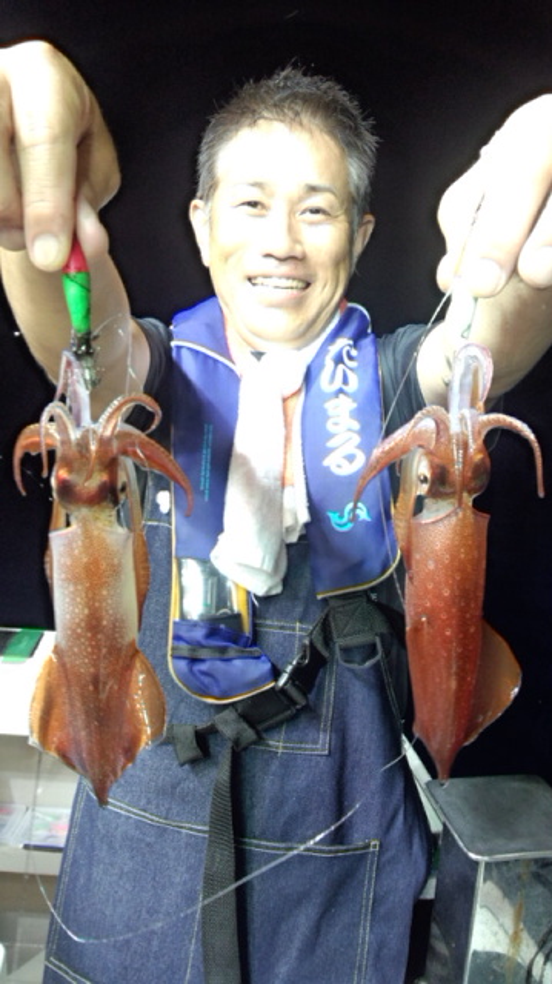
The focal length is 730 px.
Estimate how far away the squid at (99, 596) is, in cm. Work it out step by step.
Edges: (70, 414), (96, 798)
Actual size ≈ 18.4 cm
Apparent size = sqrt((96 - 70)^2 + (798 - 414)^2) = 385 px
Distance from the camera = focal length * actual size / apparent size = 730 * 18.4 / 385 = 34.9 cm
